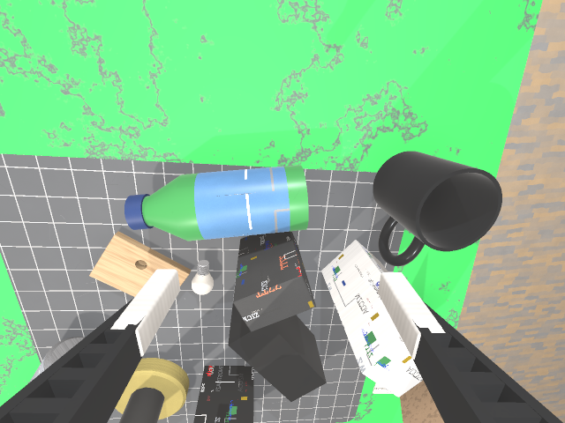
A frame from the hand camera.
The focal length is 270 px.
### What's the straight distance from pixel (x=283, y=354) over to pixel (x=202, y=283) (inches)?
4

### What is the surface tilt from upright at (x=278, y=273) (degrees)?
0

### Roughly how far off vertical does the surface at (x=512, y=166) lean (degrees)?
90

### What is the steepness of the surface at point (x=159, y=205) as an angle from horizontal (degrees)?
41

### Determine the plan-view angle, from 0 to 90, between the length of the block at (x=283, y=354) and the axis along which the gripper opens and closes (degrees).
55

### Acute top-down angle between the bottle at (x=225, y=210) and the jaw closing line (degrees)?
4

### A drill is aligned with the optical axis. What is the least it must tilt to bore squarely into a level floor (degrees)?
22

